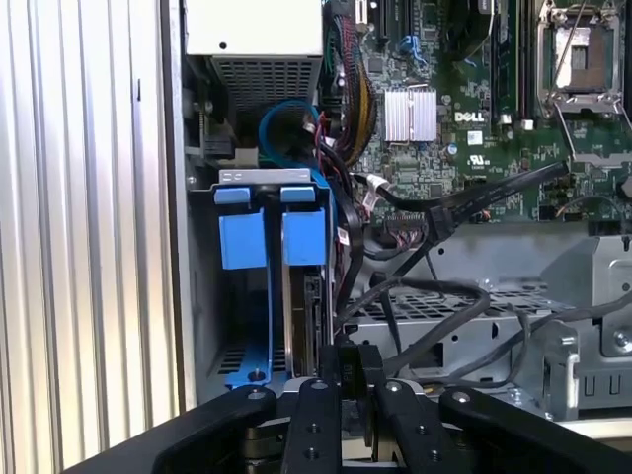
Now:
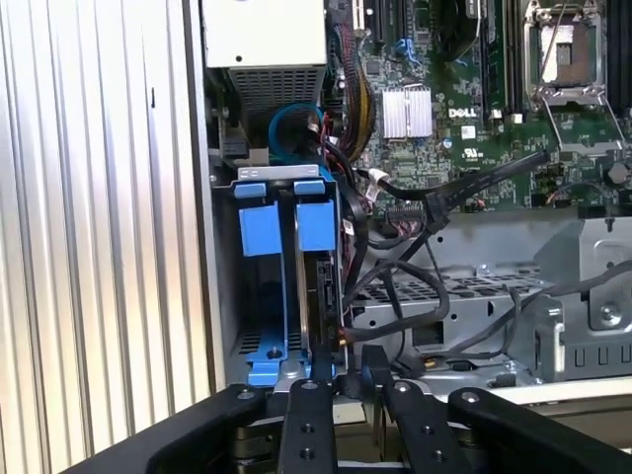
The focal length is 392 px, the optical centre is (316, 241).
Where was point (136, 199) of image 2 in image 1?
[117, 199]
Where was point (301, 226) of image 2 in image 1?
[287, 237]
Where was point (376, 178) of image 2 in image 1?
[375, 185]
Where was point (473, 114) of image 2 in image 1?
[481, 118]
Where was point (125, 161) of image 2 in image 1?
[107, 157]
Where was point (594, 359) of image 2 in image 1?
[606, 389]
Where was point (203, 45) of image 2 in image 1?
[183, 30]
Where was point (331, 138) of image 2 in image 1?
[327, 140]
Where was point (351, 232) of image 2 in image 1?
[345, 242]
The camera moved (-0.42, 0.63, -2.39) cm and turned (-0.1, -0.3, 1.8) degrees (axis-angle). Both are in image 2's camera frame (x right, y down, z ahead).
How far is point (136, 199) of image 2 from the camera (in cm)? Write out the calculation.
Same point in image 1: (117, 199)
Lens distortion: small
With the camera's turn undone = (117, 199) rotated by (0.1, 0.3, -1.8) degrees = (118, 205)
Parallax in x = 118 − 136 = -18 px
Pixels from centre = 118 − 316 = -198 px
Depth = (focal length × move right − pixels from centre × move ahead) ÷ parallax = (392 × (-0.42) − (-198) × (-2.39)) ÷ (-18) = (-164.64 − 473.22) ÷ (-18) = -637.86 ÷ (-18) = 35.4 cm
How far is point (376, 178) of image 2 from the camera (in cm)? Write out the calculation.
Same point in image 1: (375, 185)
Lens distortion: small
With the camera's turn undone = (375, 185) rotated by (0.1, 0.3, -1.8) degrees = (375, 182)
Parallax in y = 182 − 178 = 4 px, too small to triangulate
Depth by eye ≈ 26.3 cm
